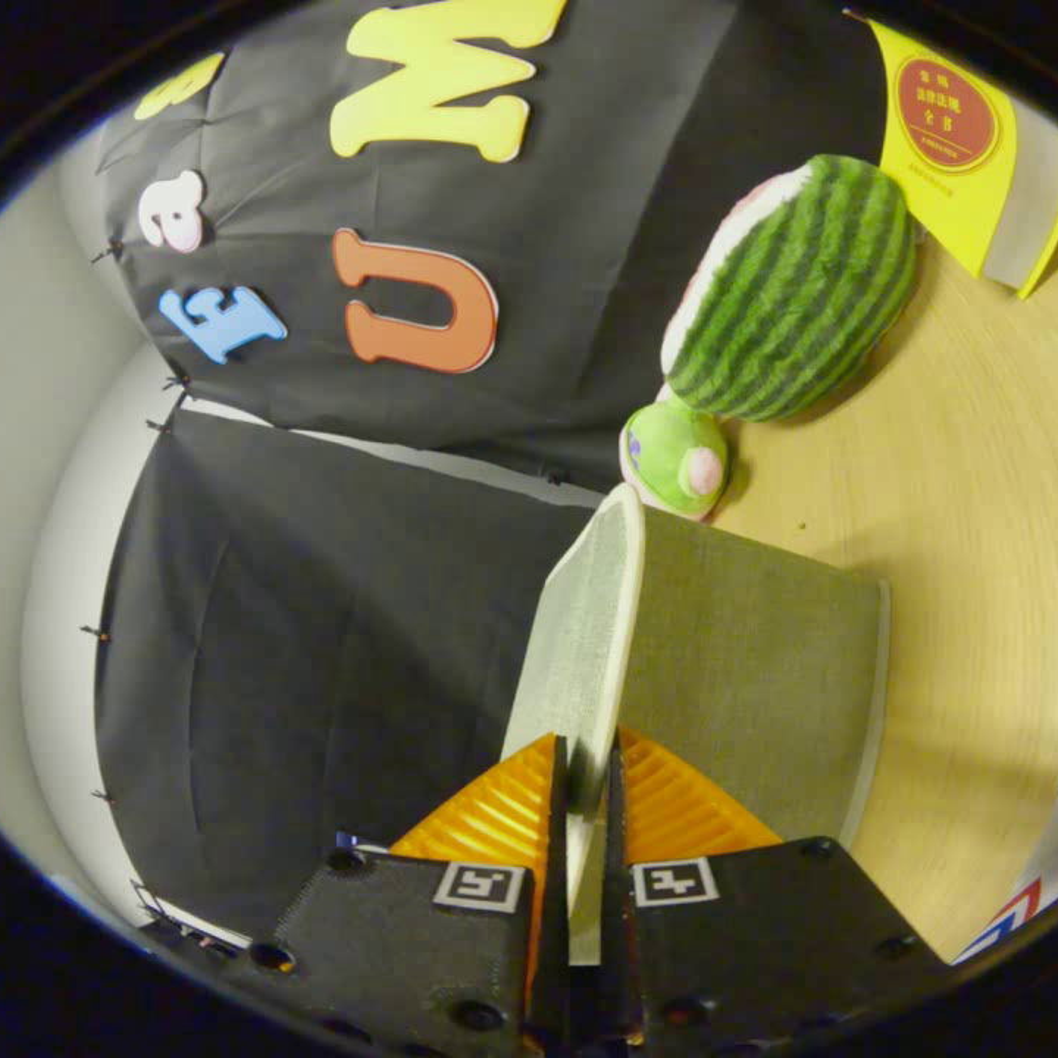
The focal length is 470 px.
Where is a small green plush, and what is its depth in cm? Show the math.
Position in the image: (678, 459)
Endpoints: (620, 433), (727, 484)
Span in the image = √((727 - 620)² + (484 - 433)²) = 119 px
True span ≈ 12.4 cm
Distance = focal length × true span / span in the image = 470 × 12.4 / 119 = 49.0 cm
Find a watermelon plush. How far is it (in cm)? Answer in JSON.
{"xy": [805, 288], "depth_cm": 23.1}
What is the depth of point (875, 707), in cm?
19.5
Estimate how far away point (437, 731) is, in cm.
94.9
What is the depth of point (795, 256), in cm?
21.7
